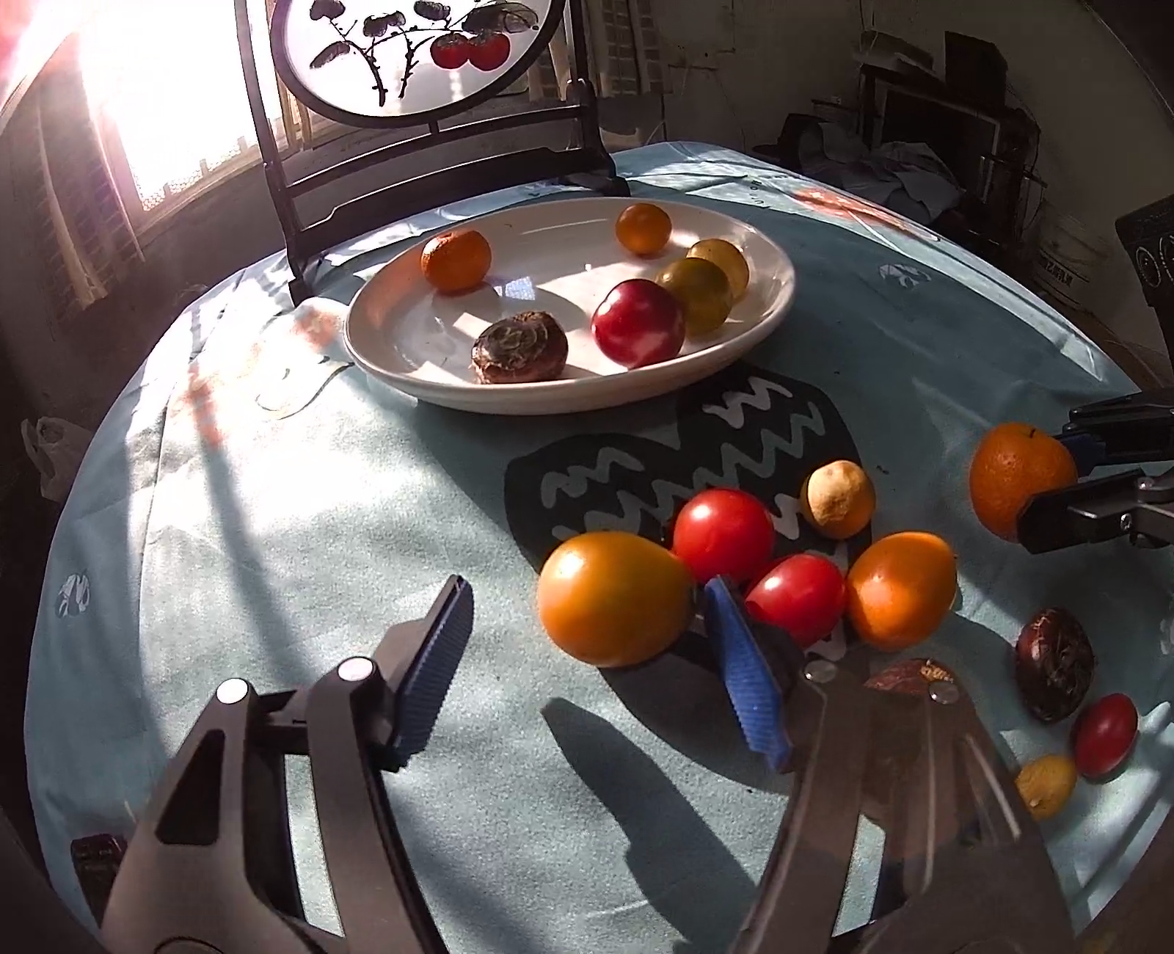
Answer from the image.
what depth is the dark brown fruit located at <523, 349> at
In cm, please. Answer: Around 18 centimeters.
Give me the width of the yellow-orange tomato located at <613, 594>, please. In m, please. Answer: Around 0.04 meters.
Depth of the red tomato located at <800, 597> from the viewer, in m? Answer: Around 0.11 meters.
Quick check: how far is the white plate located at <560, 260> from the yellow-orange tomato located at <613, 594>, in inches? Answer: Around 10 inches.
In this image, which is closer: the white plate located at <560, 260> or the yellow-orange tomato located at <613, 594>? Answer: The yellow-orange tomato.
